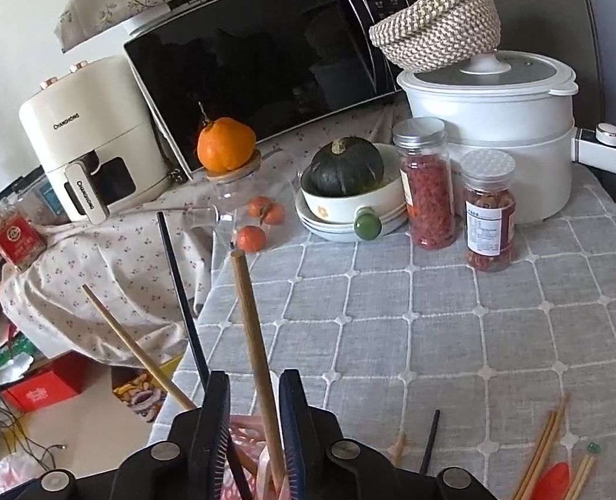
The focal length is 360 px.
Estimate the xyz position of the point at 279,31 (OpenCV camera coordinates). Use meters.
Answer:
(-0.031, -0.331, 0.479)

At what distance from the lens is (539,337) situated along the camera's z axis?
0.931ft

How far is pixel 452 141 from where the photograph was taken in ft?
1.21

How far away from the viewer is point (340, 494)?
0.07 metres

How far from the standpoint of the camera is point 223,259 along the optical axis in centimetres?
56.5

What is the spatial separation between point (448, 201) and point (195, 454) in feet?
1.25

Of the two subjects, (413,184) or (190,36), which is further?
(190,36)

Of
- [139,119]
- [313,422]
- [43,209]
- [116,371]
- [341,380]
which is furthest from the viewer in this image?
[116,371]

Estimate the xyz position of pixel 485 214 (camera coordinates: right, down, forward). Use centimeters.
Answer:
(17.4, -3.8, 32.7)

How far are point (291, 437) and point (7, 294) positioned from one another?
774 millimetres

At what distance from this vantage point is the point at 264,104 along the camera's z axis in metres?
0.54

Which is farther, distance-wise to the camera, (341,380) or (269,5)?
(269,5)

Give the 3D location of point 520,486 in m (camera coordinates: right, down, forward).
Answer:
(0.163, 0.161, 0.189)

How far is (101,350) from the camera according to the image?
2.042 feet

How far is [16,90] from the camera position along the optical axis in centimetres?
61.0

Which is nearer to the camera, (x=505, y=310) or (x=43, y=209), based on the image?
(x=505, y=310)

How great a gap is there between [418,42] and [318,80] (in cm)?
21.7

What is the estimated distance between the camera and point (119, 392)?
62.9 centimetres

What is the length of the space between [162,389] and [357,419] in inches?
21.23

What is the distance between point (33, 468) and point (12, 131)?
34.65 inches

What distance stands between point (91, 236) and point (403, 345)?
55.6 cm

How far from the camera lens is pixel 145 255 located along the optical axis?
0.58 m

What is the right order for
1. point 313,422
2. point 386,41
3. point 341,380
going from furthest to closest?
point 386,41, point 341,380, point 313,422
